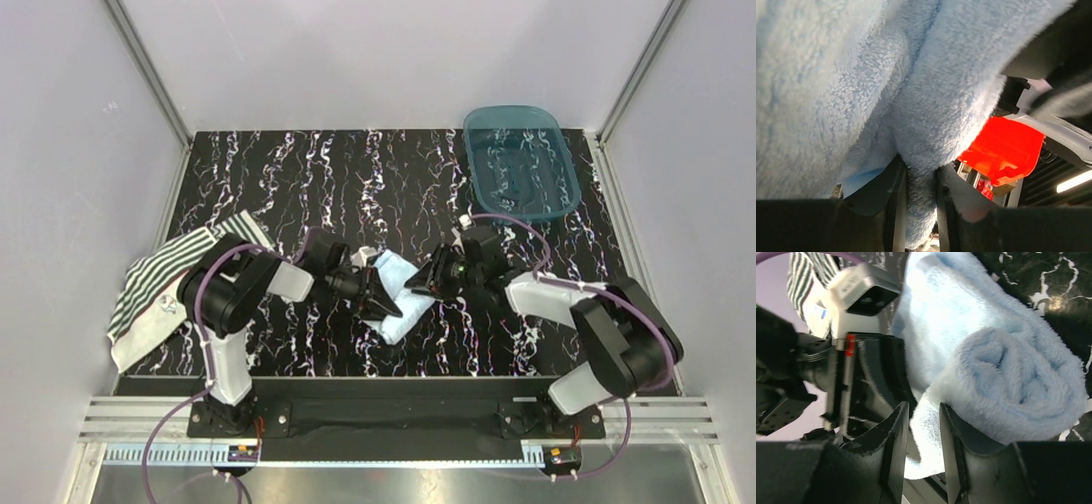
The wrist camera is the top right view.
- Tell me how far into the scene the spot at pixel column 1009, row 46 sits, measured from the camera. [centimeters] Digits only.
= 10.6
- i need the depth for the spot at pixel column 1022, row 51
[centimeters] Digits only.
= 12.2
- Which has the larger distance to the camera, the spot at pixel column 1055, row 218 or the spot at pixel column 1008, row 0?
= spot at pixel column 1008, row 0
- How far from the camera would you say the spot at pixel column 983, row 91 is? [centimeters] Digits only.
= 11.5
